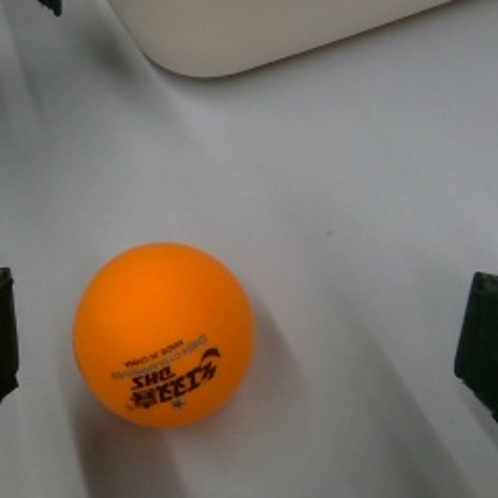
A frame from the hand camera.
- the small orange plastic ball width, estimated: 38 millimeters
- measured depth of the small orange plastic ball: 84 millimeters
